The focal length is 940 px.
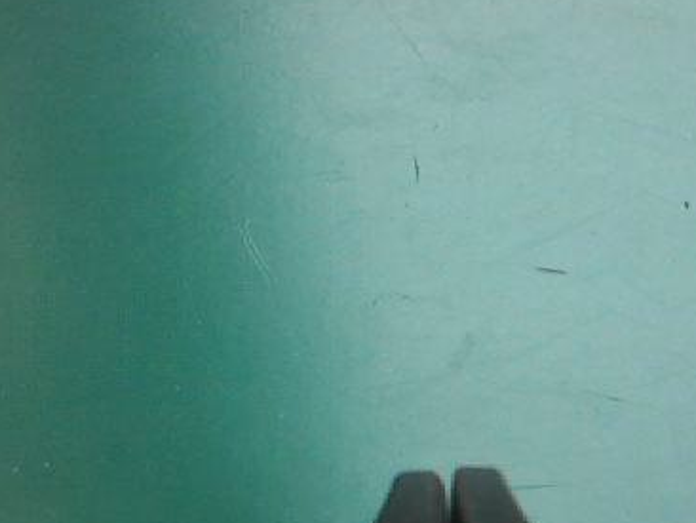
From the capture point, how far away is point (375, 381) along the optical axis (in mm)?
259

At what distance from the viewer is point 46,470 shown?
0.252 metres

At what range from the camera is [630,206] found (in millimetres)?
279

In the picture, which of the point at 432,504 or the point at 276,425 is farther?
the point at 276,425

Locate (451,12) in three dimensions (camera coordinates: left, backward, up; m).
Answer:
(-0.034, -0.308, 0.081)

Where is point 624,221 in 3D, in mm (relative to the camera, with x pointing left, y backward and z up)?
(-83, -277, 12)

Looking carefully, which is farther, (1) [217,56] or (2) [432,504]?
(1) [217,56]

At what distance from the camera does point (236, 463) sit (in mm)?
251

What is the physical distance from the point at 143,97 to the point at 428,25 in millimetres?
92

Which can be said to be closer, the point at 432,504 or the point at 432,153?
the point at 432,504

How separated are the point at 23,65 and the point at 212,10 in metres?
0.059

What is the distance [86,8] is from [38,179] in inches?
2.40

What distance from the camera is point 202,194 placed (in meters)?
0.283

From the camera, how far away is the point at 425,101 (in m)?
0.295

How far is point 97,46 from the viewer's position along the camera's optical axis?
0.998 feet

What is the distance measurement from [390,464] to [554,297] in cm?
6.8

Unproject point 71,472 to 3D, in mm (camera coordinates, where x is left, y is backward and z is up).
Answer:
(71, -251, -55)

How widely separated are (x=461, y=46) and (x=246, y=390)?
130 millimetres

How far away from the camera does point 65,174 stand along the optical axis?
28.7 cm

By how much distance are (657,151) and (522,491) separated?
11.5 cm

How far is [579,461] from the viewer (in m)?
0.248
